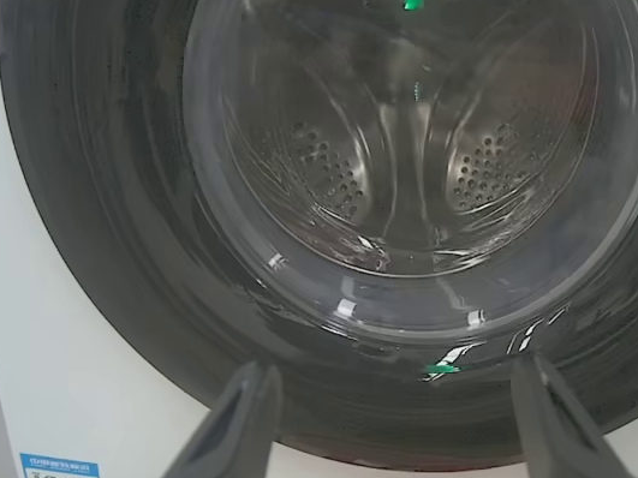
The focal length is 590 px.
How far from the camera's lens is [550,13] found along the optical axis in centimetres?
36.0

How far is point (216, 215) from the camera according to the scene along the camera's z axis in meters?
0.44

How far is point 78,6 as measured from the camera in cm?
35.9

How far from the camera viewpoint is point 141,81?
15.20 inches

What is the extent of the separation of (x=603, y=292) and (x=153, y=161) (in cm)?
31.8

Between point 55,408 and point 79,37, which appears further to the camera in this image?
point 55,408

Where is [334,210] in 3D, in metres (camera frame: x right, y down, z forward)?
(0.014, -0.020, 0.456)

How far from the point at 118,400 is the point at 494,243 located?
33.2 cm

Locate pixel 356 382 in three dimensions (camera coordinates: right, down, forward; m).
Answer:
(0.029, 0.111, 0.439)

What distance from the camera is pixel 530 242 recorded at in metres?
0.43

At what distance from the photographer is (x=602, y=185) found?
385 mm

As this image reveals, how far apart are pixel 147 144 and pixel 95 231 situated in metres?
0.07

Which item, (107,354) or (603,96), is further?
(107,354)

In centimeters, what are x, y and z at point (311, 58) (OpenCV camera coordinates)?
(-0.2, -11.8, 40.9)

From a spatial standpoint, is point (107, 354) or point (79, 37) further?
point (107, 354)

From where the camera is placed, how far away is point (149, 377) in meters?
0.49

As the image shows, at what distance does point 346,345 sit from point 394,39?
0.712ft

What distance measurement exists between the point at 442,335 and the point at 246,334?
14.7 cm

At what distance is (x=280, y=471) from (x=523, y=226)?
0.30 m

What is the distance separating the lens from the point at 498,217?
16.95 inches

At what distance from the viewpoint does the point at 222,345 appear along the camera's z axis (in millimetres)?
434
